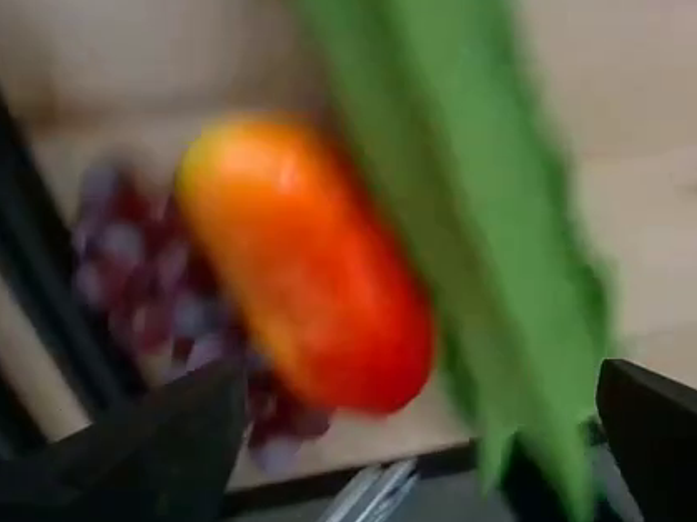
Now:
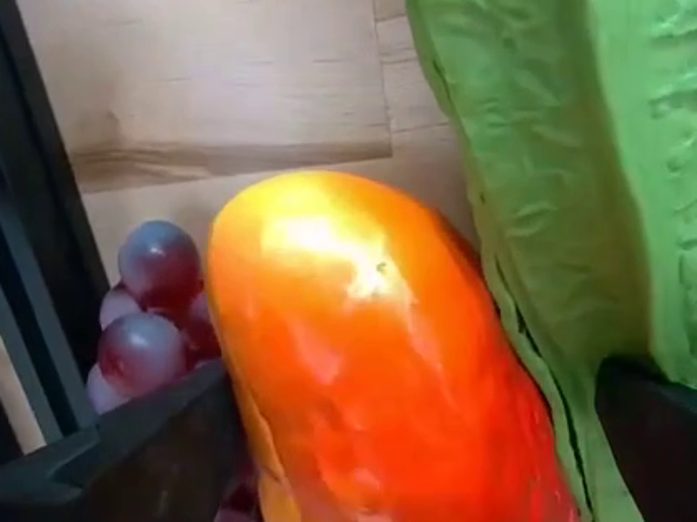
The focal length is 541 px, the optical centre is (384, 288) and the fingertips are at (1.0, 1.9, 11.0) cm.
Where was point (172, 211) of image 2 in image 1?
[107, 149]
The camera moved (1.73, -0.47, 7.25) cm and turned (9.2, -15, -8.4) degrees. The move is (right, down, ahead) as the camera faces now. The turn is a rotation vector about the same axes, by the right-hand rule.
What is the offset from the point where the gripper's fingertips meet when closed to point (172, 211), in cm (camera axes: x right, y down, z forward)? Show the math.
In image 1: (107, 149)
Lens distortion: small
Corrected for the turn = (107, 149) rotated by (-9.2, 15, 8.4) degrees = (287, 222)
Disparity in x = 287 − 172 = 115 px
Pixels from centre = 287 − 384 = -97 px
Depth = (focal length × move right − pixels from centre × move ahead) / disparity = (541 × 1.73 − (-97) × 7.25) / 115 = (935.93 − (-703.25)) / 115 = 1639.18 / 115 = 14.3 cm
Right of the camera = (x − centre x) × depth / focal length = (172 − 384) × 14.3 / 541 = -5.6 cm
Down from the camera = (y − centre y) × depth / focal length = (211 − 288) × 14.3 / 541 = -2.0 cm
Offset = (right, down, depth) − fingertips = (-5.6, -2.0, 14.3) − (1.0, 1.9, 11.0) = (-6.6, -3.9, 3.3) cm
If I closed now, would that point be between the fingertips? no
